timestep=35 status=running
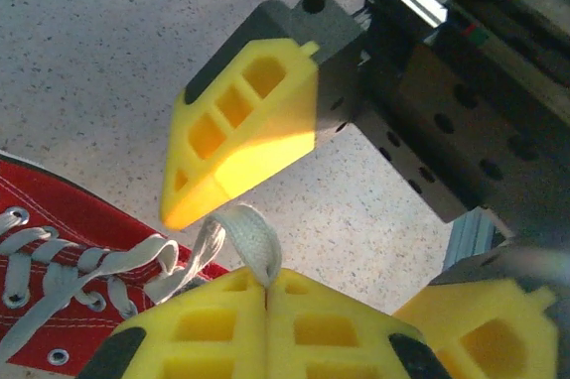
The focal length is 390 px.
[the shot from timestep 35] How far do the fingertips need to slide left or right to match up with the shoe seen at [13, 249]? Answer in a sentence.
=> I need to move sideways to line up with the shoe seen at [13, 249], and the move is 106 mm left.
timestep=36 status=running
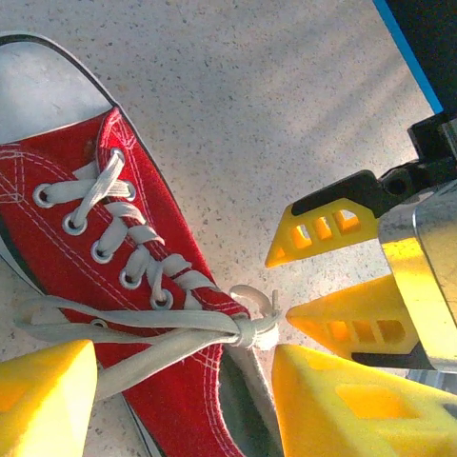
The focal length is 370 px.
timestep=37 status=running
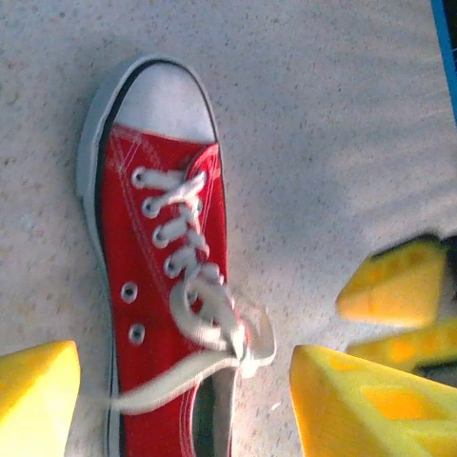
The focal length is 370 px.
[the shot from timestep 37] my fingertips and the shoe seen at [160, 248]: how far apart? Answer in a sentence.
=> The distance separating the shoe seen at [160, 248] from the fingertips is 96 mm.
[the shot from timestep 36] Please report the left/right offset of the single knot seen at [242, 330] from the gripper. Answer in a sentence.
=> The horizontal offset in the image from the tool tip to the single knot seen at [242, 330] is 23 mm right.
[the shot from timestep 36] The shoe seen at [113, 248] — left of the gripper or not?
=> yes
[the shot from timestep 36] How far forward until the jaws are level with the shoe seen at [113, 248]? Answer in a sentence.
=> Counting only the direction the gripper points, the shoe seen at [113, 248] is ahead of the jaw tips by 63 mm.
